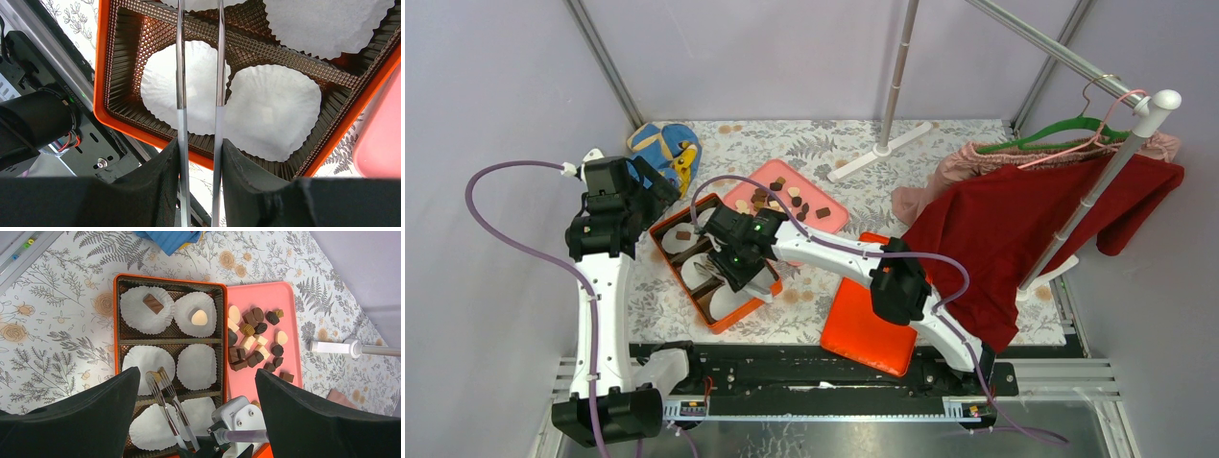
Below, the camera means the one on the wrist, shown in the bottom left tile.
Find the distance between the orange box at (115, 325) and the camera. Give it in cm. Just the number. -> 31.6
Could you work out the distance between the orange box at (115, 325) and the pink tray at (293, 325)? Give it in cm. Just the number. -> 43.0
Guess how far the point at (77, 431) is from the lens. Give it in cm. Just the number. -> 7.2
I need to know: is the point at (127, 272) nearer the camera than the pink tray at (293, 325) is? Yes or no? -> Yes
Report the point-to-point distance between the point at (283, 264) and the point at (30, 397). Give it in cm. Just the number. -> 59.0
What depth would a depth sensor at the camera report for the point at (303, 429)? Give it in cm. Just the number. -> 8.3
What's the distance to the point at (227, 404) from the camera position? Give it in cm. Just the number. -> 22.1
